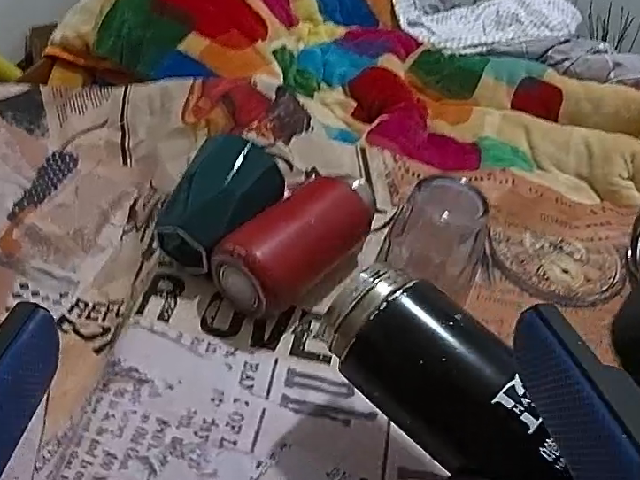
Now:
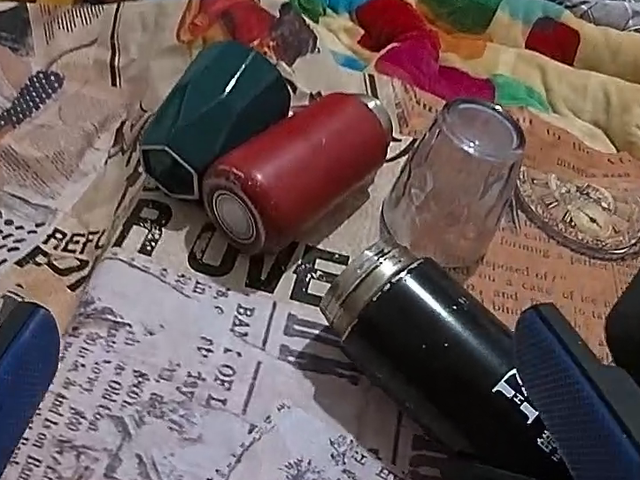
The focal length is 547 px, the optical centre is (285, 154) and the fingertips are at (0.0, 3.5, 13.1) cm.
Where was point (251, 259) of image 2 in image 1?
[255, 322]
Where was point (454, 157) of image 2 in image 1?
[427, 229]
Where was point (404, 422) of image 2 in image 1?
[390, 455]
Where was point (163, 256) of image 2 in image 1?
[179, 322]
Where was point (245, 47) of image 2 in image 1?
[245, 128]
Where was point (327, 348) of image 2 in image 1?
[321, 395]
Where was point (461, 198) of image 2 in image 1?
[436, 263]
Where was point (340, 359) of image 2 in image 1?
[333, 404]
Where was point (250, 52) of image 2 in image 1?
[250, 136]
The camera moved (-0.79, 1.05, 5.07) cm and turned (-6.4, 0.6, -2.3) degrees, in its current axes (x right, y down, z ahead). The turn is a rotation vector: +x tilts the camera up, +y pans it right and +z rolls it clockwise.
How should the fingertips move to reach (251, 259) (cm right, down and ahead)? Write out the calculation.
Match in image 1: (255, 322)
Lens distortion: small
With the camera's turn undone = (255, 322) rotated by (6.4, -0.6, 2.3) degrees = (245, 256)
Parallax in x = 245 - 251 = -6 px, too small to triangulate
Depth ~ 31.0 cm
Right of the camera = (x - centre x) * depth / focal length = (251 - 285) * 31.0 / 547 = -1.9 cm
Down from the camera = (y - centre y) * depth / focal length = (259 - 154) * 31.0 / 547 = 6.0 cm
Offset = (right, down, depth) - fingertips = (-1.9, 6.0, 31.0) - (0.0, 3.5, 13.1) = (-1.9, 2.5, 17.9) cm
If I closed now, would that point be between the fingertips? no
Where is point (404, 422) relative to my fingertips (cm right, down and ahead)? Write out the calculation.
Match in image 1: (390, 455)
Lens distortion: too large to triangulate
Depth ~ 24.3 cm
Right of the camera ~ 5.9 cm
Down from the camera ~ 13.3 cm
Offset = (right, down, depth) - fingertips = (5.9, 13.3, 24.3) - (0.0, 3.5, 13.1) = (5.9, 9.8, 11.2) cm
If I closed now, would that point be between the fingertips? no
